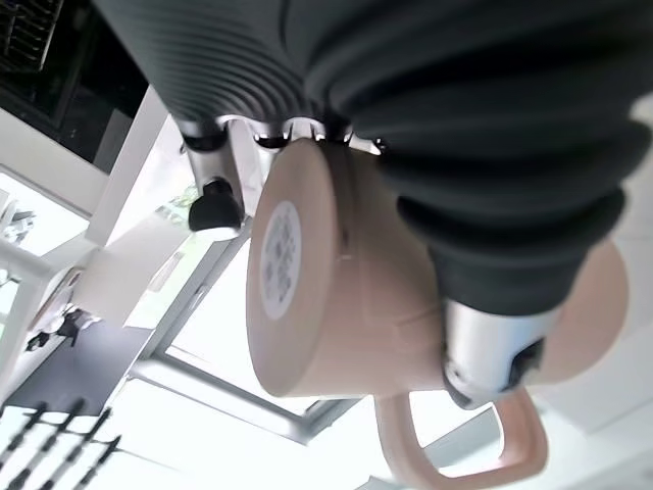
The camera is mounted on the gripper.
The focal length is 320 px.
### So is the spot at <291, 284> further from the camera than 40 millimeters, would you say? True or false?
true

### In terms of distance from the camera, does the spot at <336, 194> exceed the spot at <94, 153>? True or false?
false

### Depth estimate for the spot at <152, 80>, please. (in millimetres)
93

